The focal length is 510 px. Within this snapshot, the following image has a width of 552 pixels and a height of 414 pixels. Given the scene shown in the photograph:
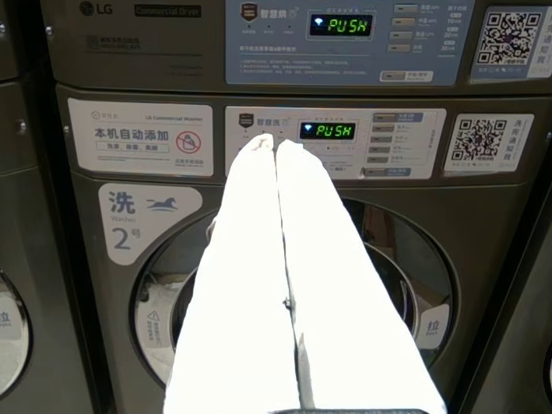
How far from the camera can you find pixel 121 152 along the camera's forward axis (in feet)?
2.188

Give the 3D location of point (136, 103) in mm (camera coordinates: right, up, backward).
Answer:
(-174, 131, -625)

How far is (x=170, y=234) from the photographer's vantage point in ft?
2.457

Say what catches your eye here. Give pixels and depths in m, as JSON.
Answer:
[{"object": "round washer door", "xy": [398, 271], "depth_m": 0.825}, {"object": "washer control panel", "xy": [335, 142], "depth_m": 0.672}, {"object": "dryer control panel", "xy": [349, 38], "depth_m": 0.592}]

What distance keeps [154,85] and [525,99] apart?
0.461 meters

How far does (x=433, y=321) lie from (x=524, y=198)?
0.825 feet

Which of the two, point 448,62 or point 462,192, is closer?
point 448,62

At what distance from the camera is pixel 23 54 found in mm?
626

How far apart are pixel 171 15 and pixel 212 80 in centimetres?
8.9

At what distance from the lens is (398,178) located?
71.4 cm

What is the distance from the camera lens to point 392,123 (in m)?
0.662

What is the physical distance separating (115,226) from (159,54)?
10.81 inches

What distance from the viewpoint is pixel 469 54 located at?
621mm

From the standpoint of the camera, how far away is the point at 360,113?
2.133 ft

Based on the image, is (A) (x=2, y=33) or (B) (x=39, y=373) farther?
(B) (x=39, y=373)

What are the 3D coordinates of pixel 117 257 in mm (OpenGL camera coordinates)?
(-244, -75, -773)

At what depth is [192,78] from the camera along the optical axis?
0.609m

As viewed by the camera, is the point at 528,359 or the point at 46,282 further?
the point at 528,359
